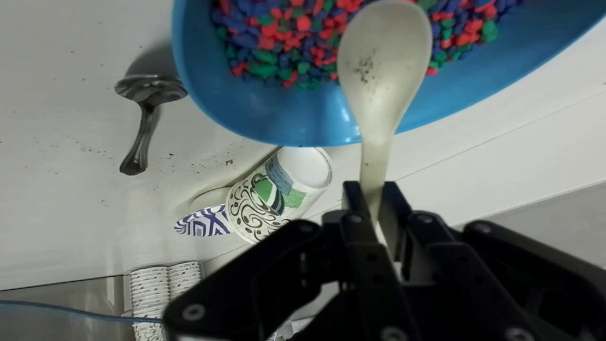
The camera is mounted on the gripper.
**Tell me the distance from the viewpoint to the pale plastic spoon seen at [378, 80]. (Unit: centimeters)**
Approximately 13.4 cm.

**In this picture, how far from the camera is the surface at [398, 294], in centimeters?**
Estimated at 8.1 cm.

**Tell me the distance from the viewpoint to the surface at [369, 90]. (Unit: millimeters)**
Roughly 136 mm.

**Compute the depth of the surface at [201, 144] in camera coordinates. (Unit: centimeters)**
That's 32.2 cm.

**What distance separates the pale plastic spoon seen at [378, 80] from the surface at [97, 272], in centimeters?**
roughly 89.0 cm

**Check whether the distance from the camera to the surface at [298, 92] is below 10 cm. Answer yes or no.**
No

